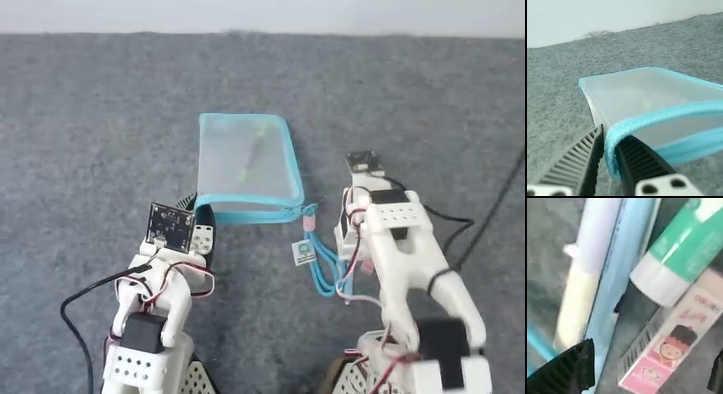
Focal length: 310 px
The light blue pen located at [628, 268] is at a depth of 4.7 inches.
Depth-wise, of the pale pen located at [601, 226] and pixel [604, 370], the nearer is the pale pen located at [601, 226].
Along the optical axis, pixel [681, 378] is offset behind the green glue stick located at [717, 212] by 1.8 inches.
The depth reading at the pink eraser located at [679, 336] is 4.8 inches.
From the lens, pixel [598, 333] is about 5.2 inches away.
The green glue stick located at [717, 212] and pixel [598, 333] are 2.6 inches apart.
